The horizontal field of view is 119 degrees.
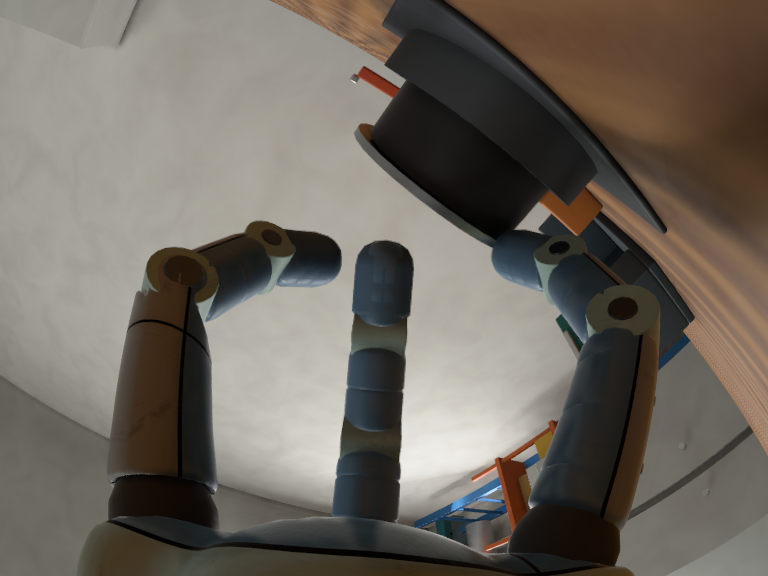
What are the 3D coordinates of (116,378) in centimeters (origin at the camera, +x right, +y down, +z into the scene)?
(-225.8, 76.4, 249.3)

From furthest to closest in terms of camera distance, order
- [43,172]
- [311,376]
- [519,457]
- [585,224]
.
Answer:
[519,457] > [311,376] > [43,172] > [585,224]

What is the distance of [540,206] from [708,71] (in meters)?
2.020

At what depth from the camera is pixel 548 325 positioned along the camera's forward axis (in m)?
2.342

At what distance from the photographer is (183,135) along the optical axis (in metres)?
1.497

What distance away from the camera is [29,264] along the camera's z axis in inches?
70.88

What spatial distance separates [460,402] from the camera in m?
2.773

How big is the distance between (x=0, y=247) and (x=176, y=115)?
6.459 feet

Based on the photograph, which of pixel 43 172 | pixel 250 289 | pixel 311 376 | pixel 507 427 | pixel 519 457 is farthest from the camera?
pixel 519 457

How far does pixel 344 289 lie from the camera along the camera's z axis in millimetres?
2079

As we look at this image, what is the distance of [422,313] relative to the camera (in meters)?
2.212

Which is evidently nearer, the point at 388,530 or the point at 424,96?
the point at 388,530

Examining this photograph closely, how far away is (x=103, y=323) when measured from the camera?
7.028 feet

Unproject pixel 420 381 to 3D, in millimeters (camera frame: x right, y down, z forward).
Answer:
(261, 670, 2586)

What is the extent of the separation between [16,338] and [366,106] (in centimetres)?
364.8

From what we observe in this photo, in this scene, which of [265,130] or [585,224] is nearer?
[585,224]

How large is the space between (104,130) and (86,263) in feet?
3.032

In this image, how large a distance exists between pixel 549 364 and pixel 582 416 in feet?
9.409

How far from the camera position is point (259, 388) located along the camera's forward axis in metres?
2.563

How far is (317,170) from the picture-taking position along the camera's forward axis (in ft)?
5.471

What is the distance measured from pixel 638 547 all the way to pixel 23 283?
14.583ft

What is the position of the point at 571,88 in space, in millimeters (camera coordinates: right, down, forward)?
(39, -42, 63)

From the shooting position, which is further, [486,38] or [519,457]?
[519,457]
